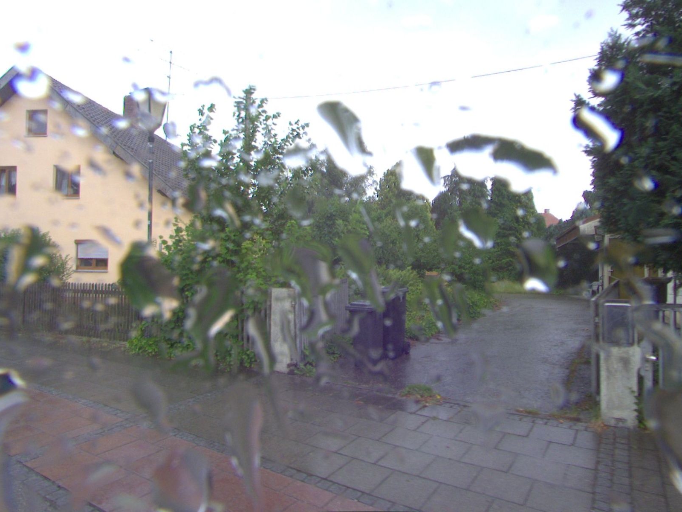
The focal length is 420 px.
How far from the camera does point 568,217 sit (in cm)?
2737

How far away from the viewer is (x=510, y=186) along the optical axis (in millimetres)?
38416

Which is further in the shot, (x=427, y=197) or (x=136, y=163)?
(x=427, y=197)

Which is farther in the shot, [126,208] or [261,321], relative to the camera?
[126,208]

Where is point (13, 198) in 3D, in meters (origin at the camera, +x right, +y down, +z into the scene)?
(-12.21, -2.05, 16.52)

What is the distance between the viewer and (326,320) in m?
6.52

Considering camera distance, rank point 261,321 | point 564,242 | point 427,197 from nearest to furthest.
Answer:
point 261,321 < point 564,242 < point 427,197

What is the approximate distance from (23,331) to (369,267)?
7815mm

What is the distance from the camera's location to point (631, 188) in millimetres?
4119

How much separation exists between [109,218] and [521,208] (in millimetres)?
33448

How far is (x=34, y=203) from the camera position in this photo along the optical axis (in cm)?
1638

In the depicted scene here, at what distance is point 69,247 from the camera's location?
52.5 ft

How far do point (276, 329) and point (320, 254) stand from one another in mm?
7923

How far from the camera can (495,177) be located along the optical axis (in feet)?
129

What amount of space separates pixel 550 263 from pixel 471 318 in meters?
19.9

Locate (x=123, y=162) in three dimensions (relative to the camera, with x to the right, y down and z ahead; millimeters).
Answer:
(-7860, -3243, 15792)

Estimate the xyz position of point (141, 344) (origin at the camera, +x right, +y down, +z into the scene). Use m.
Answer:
(-3.24, 1.39, 7.04)

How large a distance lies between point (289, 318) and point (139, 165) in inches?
465

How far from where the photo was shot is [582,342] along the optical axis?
21.6 feet

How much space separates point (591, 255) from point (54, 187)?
27925mm

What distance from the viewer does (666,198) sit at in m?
3.86

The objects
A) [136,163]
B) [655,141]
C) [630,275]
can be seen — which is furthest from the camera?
[136,163]

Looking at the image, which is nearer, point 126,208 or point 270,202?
point 270,202
